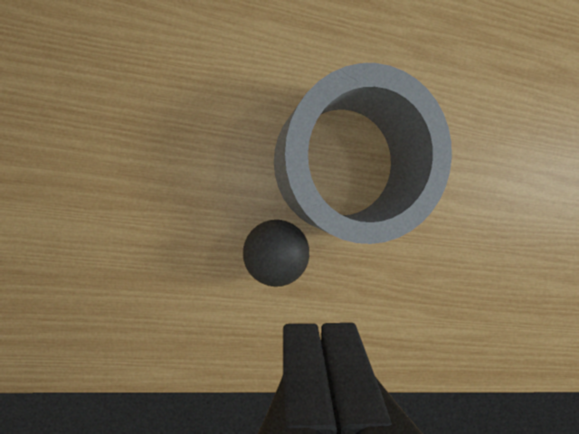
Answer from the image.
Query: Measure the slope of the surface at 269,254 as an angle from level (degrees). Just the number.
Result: 21
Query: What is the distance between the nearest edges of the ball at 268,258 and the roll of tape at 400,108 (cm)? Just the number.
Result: 0.7
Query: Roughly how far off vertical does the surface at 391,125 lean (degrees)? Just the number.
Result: 0
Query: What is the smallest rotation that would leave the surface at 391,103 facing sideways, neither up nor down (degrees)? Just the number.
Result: 0
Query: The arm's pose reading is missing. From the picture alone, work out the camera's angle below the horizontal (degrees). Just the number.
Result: 78
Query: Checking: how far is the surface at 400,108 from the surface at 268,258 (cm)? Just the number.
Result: 12.1
